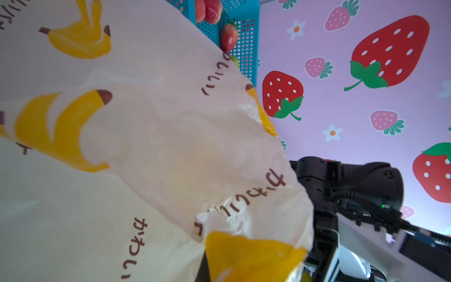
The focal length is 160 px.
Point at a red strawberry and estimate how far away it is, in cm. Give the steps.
Location: (386, 55)
Opposite edges: (374, 32), (399, 82)
Size in pixels = √((399 - 374)² + (82 - 32)²) = 56 px
Actual size ≈ 17.0 cm
Distance from the camera = focal length · actual size / size in pixels = 160 · 17.0 / 56 = 48.6 cm
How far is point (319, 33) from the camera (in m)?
0.571
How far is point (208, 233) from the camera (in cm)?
7.8
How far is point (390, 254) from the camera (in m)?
0.142
